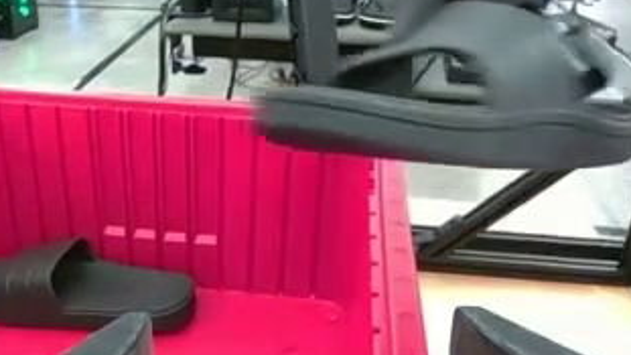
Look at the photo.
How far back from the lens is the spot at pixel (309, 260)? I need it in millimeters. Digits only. 660
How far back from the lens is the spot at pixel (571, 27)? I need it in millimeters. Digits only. 367
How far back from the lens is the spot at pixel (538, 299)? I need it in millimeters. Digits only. 709
